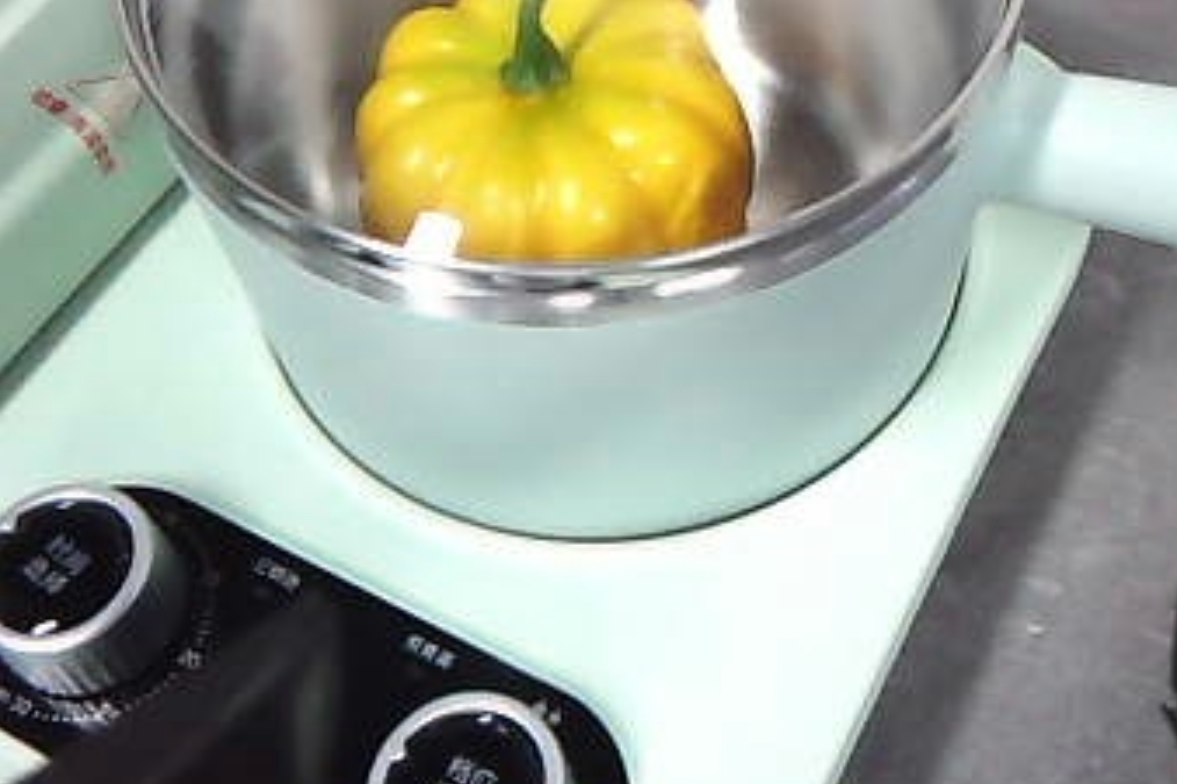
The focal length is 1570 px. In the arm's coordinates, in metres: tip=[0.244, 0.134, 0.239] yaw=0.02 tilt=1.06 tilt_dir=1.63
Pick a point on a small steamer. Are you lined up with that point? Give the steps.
Small steamer: at (621, 360)
Spot straight below the gripper: below the picture
Offset right in the picture ≈ -0.026 m
Offset up in the picture ≈ 0.092 m
Picture right, in the arm's axes = (cos(yaw), sin(yaw)) = (cos(0.02), sin(0.02)) = (1.000, 0.020)
Picture up, in the arm's axes = (-sin(yaw), cos(yaw)) = (-0.020, 1.000)
Move = offset right × picture right + offset up × picture up = -0.026 × (1.000, 0.020) + 0.092 × (-0.020, 1.000) = (-0.028, 0.091) m
New position = tip + move = (0.244, 0.134) + (-0.028, 0.091) = (0.216, 0.225) m
Length of the move = √((-0.028)² + 0.091²) = 0.095 m
Lined up (within 0.02 m)? 0.095 ≥ 0.02, so no
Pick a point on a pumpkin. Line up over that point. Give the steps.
Pumpkin: at (555, 116)
Spot straight below the gripper: below the picture
Offset right in the picture ≈ -0.044 m
Offset up in the picture ≈ 0.158 m
Picture right, in the arm's axes = (cos(yaw), sin(yaw)) = (cos(0.02), sin(0.02)) = (1.000, 0.020)
Picture up, in the arm's axes = (-sin(yaw), cos(yaw)) = (-0.020, 1.000)
Move = offset right × picture right + offset up × picture up = -0.044 × (1.000, 0.020) + 0.158 × (-0.020, 1.000) = (-0.047, 0.157) m
New position = tip + move = (0.244, 0.134) + (-0.047, 0.157) = (0.197, 0.291) m
Length of the move = √((-0.047)² + 0.157²) = 0.164 m
Lined up before the move (within 0.02 m)? 0.164 ≥ 0.02, so no
